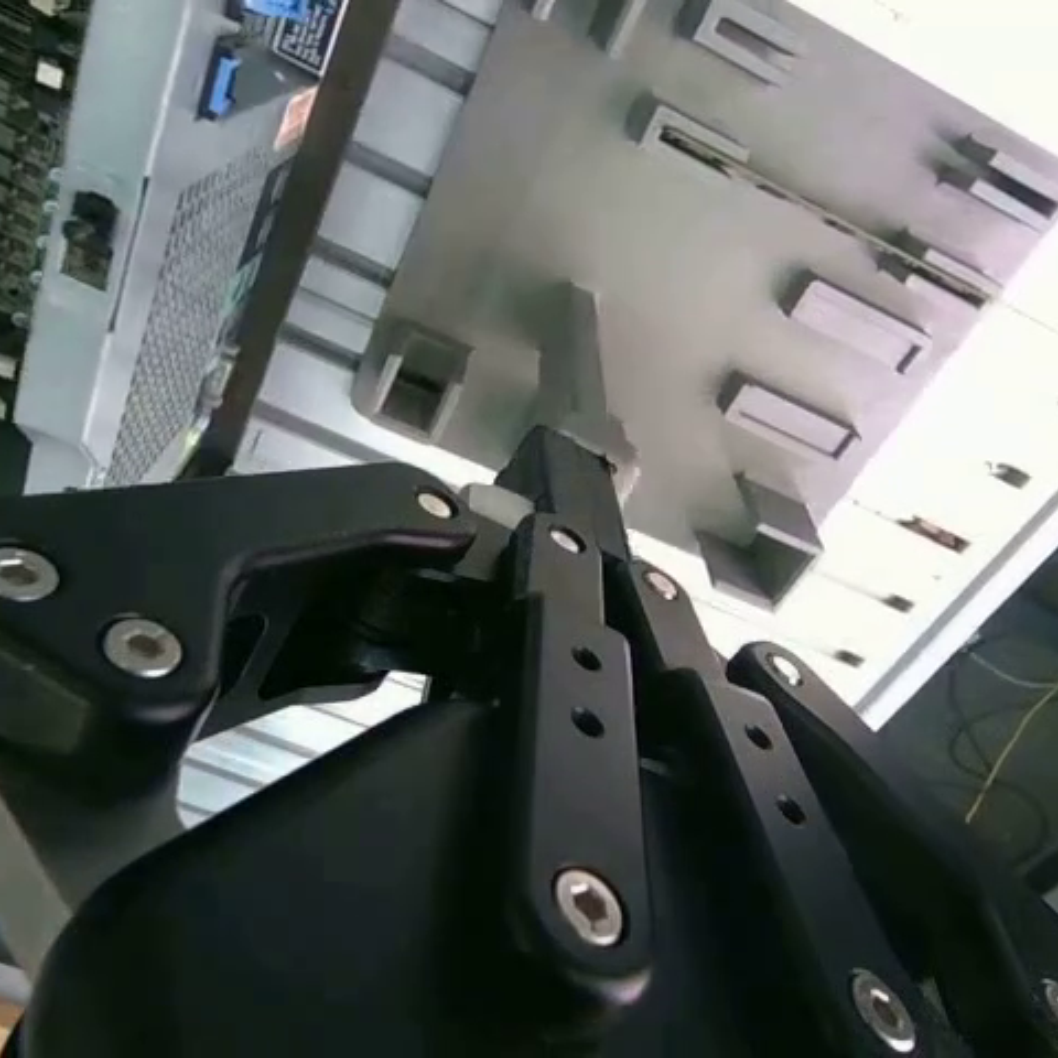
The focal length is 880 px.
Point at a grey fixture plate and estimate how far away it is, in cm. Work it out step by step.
Pixel: (547, 197)
Endpoints: (447, 154), (942, 363)
Size in pixels = √((942 − 447)² + (363 − 154)²) = 537 px
Physical size ≈ 21.4 cm
Depth = focal length × physical size / size in pixels = 880 × 21.4 / 537 = 35.1 cm
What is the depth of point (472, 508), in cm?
13.1
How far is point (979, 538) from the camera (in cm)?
40.6
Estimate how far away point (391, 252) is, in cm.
34.7
